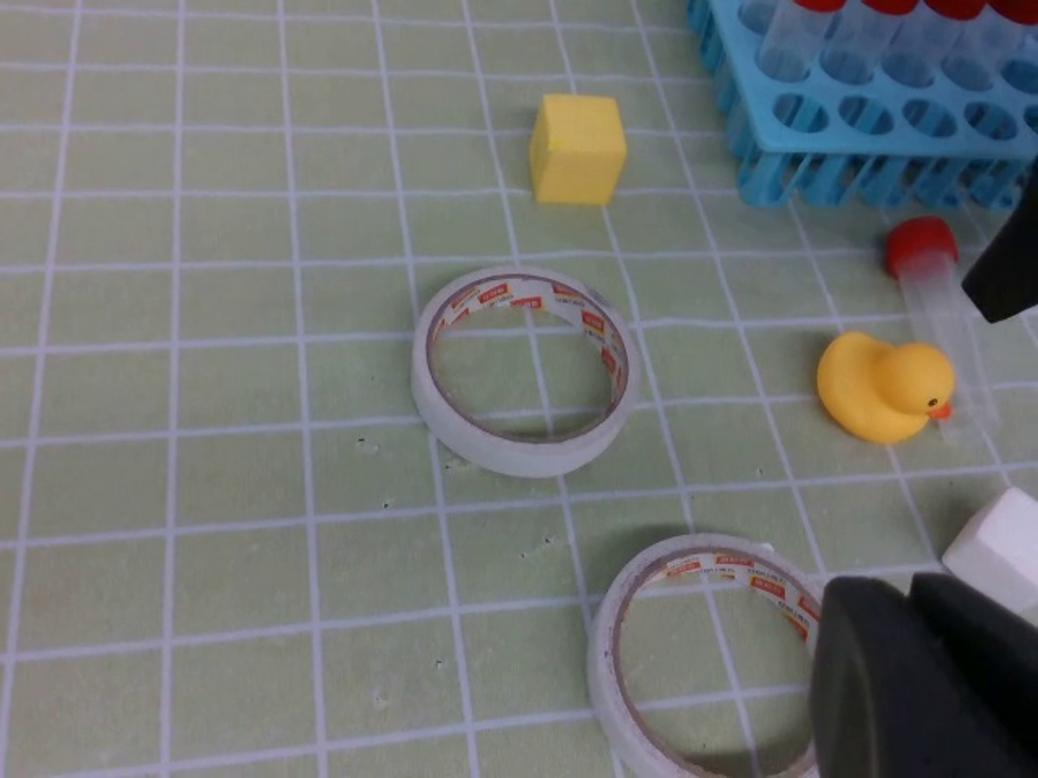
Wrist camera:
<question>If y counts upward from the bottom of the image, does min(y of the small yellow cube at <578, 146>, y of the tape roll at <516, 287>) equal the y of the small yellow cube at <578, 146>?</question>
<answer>No.</answer>
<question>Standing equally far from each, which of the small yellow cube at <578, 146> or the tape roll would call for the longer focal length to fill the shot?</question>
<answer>The small yellow cube.</answer>
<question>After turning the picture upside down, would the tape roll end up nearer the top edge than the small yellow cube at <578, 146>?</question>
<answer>Yes.</answer>
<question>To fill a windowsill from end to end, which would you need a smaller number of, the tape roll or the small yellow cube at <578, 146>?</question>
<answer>The tape roll.</answer>
